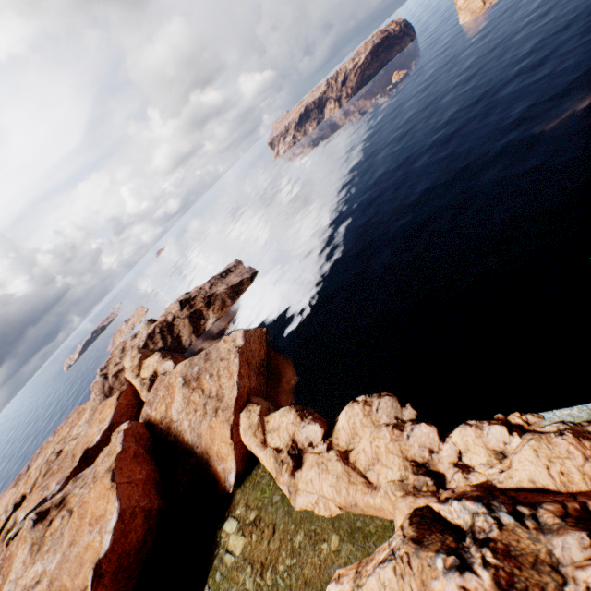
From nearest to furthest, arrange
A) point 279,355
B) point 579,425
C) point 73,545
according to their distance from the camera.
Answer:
point 579,425 → point 73,545 → point 279,355

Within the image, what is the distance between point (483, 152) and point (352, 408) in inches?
1889

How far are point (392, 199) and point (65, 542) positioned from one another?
71544 millimetres

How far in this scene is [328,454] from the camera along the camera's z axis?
93.9ft

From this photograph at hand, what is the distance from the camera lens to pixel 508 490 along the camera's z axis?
711 inches

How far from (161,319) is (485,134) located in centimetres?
8300

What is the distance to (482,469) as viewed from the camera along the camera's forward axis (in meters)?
21.2

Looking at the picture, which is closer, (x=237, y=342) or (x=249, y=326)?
(x=237, y=342)

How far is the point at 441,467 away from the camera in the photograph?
2284cm

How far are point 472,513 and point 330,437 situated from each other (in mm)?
17732

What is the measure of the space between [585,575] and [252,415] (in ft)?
102

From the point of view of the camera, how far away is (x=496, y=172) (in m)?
44.6

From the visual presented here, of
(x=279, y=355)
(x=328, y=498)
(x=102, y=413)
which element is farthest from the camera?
(x=102, y=413)

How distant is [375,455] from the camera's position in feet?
84.8

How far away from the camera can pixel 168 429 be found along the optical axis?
50.3 metres

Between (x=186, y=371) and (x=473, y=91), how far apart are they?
85927 millimetres

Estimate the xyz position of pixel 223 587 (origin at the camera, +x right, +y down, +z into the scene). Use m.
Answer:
(-6.53, 26.33, 26.62)

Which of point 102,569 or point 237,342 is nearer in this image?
point 102,569

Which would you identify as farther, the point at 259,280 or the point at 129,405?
the point at 259,280

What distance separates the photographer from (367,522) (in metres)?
23.9

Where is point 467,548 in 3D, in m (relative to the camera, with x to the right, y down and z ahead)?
(8.56, 12.59, 14.68)

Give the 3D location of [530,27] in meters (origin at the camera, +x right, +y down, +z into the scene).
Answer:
(55.87, -63.77, 70.25)

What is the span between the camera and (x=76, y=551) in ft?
105
